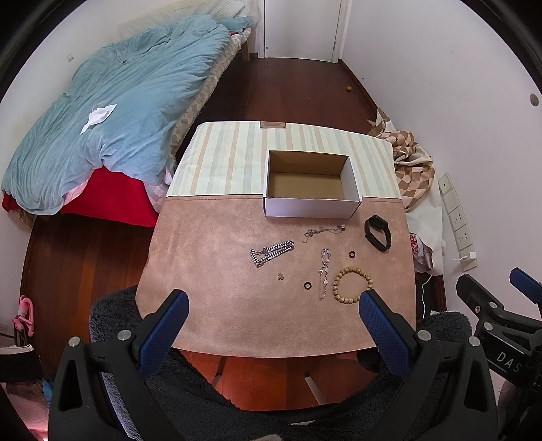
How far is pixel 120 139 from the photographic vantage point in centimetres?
37.3

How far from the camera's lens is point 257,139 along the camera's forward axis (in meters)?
0.52

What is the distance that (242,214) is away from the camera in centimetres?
42.2

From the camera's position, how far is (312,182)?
45.5cm

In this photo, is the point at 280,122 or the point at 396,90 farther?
the point at 396,90

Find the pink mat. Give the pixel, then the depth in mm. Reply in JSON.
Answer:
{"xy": [210, 271], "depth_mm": 371}

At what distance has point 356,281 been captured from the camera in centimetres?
36.6

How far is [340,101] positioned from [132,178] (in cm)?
157.3

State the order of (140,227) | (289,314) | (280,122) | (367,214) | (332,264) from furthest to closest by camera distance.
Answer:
(140,227)
(280,122)
(367,214)
(332,264)
(289,314)

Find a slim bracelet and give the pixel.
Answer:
(324, 273)

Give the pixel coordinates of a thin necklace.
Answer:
(323, 231)

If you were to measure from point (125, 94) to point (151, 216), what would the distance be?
1.386 ft

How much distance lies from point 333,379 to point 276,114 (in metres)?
1.51

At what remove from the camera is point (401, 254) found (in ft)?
1.27

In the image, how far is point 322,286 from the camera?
36.4 cm

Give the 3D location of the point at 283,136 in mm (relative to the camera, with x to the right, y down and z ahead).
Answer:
(29, -253, 523)

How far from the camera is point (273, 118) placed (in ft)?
4.04

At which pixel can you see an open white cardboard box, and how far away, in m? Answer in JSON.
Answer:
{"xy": [310, 208], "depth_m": 0.384}

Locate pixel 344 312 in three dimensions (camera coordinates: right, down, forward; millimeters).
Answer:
(130, 150, 342)

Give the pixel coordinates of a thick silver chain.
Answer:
(271,253)

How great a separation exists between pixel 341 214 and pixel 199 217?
29.4cm

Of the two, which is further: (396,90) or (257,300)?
(396,90)

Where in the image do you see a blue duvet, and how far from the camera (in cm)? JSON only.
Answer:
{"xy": [112, 129], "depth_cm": 35.7}
